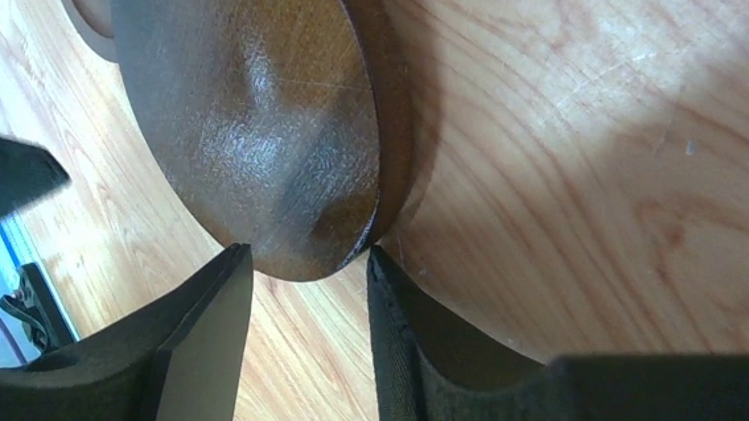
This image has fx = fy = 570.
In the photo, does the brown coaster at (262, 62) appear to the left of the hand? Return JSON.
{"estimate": true}
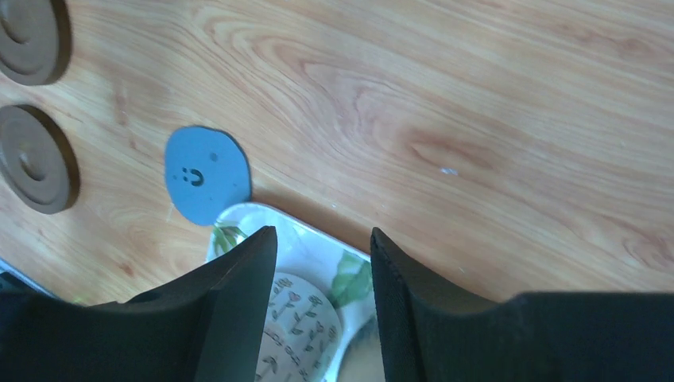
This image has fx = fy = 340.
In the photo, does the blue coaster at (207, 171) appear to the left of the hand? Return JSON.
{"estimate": true}
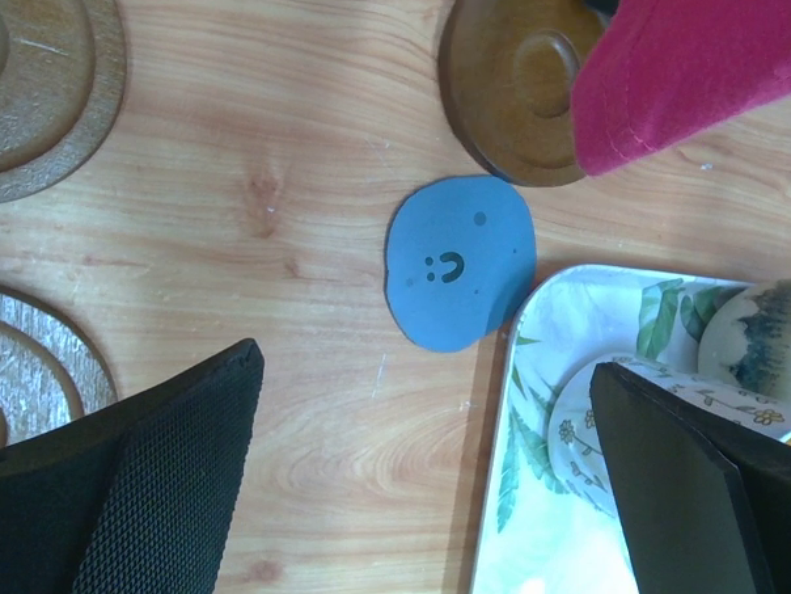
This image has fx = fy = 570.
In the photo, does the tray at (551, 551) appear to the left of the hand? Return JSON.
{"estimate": false}
